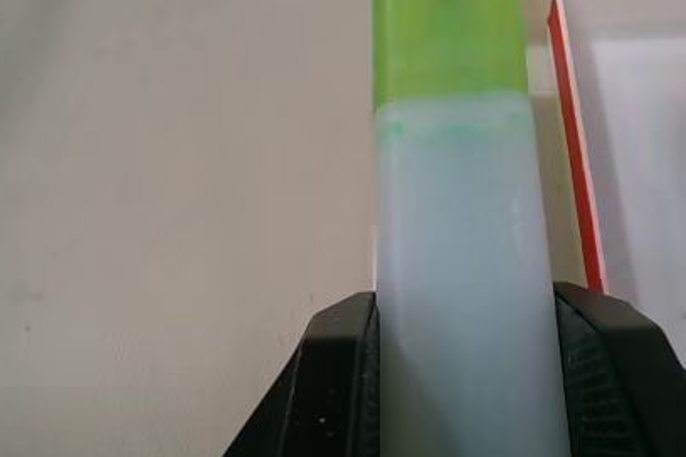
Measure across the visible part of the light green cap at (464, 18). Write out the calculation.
Physical size ≈ 2.4 cm
Edges: (373, 27), (520, 13)
Size in pixels = √((520 − 373)² + (27 − 13)²) = 148 px
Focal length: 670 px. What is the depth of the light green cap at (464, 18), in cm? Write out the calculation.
Depth = focal length × physical size / size in pixels = 670 × 2.4 / 148 = 10.9 cm
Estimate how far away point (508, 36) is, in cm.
10.4
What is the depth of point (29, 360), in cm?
12.6
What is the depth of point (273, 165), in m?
0.139
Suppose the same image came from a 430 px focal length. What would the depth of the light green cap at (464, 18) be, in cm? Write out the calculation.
Depth = focal length × physical size / size in pixels = 430 × 2.4 / 148 = 7.0 cm
